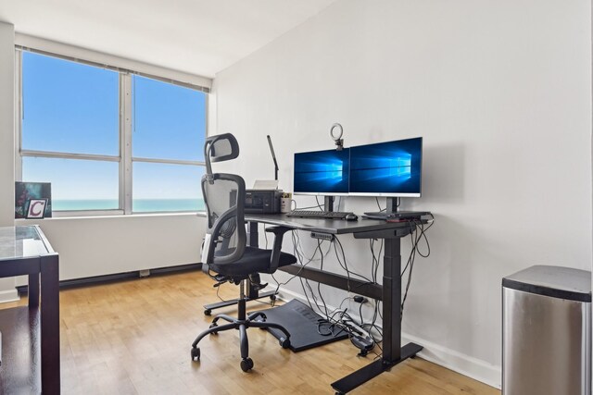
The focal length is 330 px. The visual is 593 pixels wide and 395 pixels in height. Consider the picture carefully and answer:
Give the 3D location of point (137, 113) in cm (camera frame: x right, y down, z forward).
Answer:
(-191, -101, 402)

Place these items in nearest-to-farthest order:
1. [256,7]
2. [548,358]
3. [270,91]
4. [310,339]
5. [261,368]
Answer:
[548,358] < [261,368] < [310,339] < [256,7] < [270,91]

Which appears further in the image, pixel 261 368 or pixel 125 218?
pixel 125 218

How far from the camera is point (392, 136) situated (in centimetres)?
227

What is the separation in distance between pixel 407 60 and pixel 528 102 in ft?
2.62

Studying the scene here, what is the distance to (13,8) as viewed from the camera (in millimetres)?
2822

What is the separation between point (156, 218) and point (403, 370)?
3081mm

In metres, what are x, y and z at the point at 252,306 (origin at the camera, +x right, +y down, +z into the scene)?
(-0.40, 0.98, 3.01)

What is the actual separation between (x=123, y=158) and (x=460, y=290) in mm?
3712

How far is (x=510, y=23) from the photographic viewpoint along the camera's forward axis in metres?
1.74

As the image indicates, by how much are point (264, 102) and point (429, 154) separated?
197 centimetres

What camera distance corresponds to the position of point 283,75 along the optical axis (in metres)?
3.23

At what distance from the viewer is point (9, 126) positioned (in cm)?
303

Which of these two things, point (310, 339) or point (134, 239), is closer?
point (310, 339)

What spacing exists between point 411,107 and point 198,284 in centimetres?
280

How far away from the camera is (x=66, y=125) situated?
142 inches

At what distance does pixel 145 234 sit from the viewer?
12.6 feet

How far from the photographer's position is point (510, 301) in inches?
52.0

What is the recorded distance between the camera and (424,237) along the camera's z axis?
2107 mm

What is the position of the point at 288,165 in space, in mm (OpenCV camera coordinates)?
(-75, -309, 3188)

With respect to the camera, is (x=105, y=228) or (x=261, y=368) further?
(x=105, y=228)

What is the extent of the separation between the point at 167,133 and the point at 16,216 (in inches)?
70.6

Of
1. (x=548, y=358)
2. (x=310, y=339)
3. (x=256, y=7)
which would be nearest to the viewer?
(x=548, y=358)
